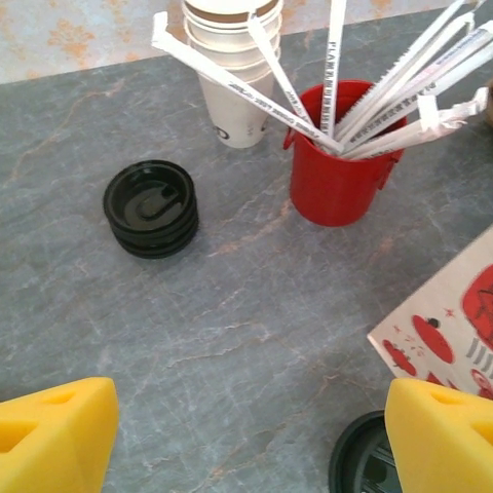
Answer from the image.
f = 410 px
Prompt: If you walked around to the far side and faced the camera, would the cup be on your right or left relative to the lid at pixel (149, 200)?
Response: left

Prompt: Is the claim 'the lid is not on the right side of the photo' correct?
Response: yes

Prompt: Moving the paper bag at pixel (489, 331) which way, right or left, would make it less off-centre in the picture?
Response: left

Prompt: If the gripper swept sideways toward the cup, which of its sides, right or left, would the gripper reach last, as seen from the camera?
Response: right

